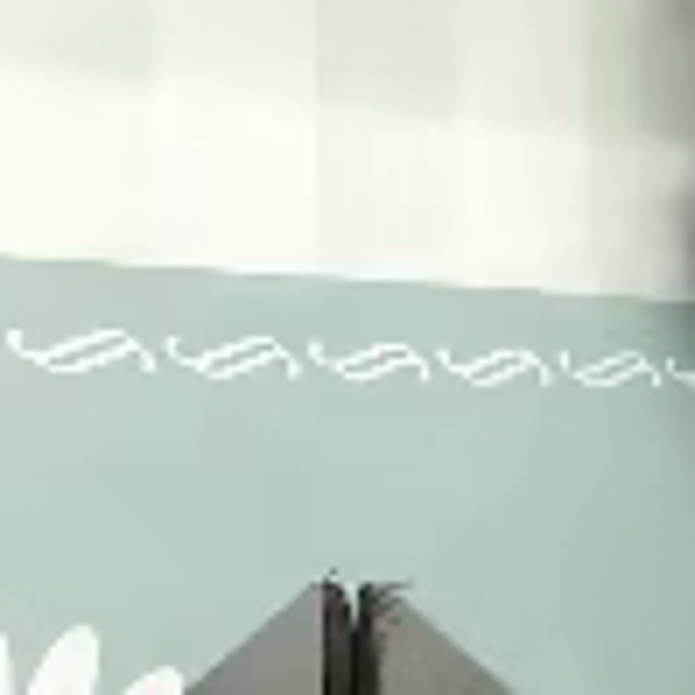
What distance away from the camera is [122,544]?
35.1cm

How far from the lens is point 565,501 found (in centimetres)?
40.9

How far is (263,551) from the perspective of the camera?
1.205ft

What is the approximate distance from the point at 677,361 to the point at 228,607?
0.141 m

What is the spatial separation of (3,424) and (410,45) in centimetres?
13.4

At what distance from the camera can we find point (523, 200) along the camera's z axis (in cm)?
41.1

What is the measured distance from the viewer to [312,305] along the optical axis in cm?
37.9

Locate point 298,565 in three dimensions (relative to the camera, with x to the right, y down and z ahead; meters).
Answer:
(-0.011, 0.048, 0.371)

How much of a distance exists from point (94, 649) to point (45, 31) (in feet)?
0.421

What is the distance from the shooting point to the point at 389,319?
38.9cm

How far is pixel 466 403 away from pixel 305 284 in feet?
0.165

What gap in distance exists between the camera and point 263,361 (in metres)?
0.372

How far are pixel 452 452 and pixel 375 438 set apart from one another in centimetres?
2.1

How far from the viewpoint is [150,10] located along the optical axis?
366 millimetres

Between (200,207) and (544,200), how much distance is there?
0.306 ft

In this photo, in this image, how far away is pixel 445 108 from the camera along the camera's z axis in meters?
0.402

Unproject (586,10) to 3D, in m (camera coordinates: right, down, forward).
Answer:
(0.060, -0.085, 0.427)

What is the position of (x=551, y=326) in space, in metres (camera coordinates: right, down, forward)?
(0.050, -0.005, 0.412)
